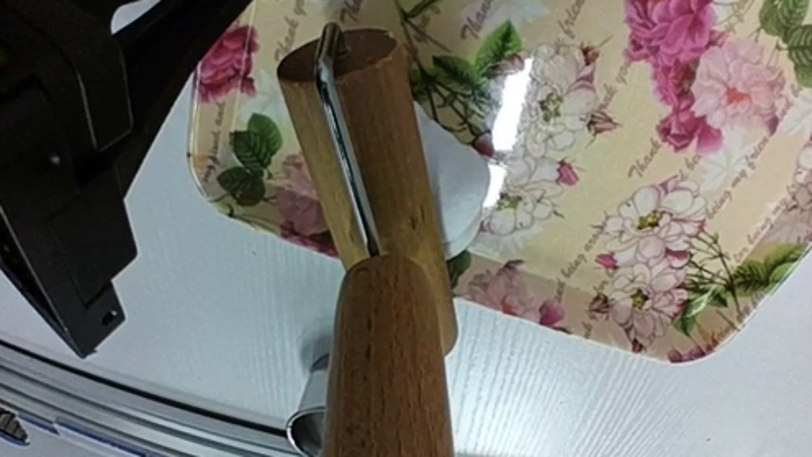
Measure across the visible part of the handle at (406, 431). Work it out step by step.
Real size ≈ 2.2 cm
Edges: (326, 431), (451, 431)
Size in the image = 451 − 326 = 125 px
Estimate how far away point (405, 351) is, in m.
0.107
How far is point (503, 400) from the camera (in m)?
0.257
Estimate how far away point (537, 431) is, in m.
0.270
